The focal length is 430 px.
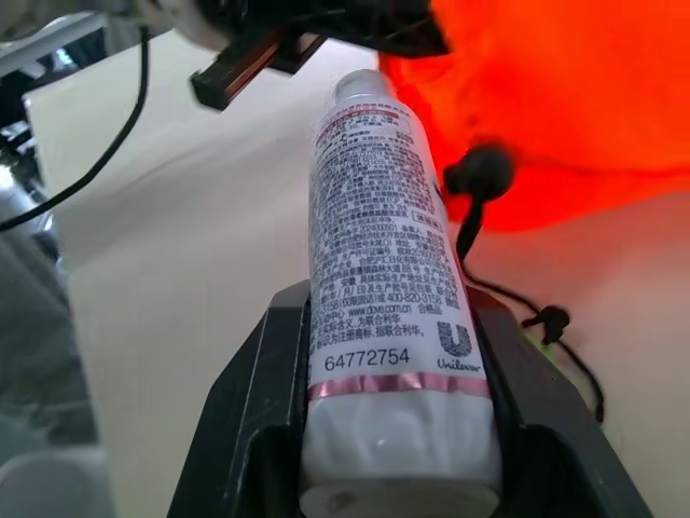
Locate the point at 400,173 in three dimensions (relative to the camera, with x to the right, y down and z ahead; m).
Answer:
(0.011, -0.016, 0.079)

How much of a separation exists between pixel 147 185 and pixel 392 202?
238mm

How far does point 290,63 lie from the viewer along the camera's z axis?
0.175 meters

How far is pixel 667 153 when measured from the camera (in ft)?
0.491

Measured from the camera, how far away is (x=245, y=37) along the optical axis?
0.513ft

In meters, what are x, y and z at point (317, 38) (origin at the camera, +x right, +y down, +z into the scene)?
(-0.009, -0.090, 0.171)

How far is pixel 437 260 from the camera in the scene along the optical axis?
6.8 centimetres

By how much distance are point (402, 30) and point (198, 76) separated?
2.79 inches

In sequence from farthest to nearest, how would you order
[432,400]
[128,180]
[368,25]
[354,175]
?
[128,180], [368,25], [354,175], [432,400]

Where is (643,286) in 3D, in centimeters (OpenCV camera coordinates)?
(10.5, 0.9, 14.6)

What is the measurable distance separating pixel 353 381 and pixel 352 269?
17 millimetres

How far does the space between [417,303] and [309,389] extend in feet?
0.064

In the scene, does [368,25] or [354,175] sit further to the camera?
[368,25]

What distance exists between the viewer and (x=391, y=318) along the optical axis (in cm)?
6.0

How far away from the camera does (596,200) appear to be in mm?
160

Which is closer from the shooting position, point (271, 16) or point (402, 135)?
point (402, 135)

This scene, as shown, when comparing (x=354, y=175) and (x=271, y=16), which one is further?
(x=271, y=16)

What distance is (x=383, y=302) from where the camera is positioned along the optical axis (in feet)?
0.203

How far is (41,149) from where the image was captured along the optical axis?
34.5 centimetres

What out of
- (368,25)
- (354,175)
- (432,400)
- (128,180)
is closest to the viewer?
(432,400)

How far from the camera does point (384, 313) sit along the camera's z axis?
6.1 centimetres

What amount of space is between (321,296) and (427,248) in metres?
0.018
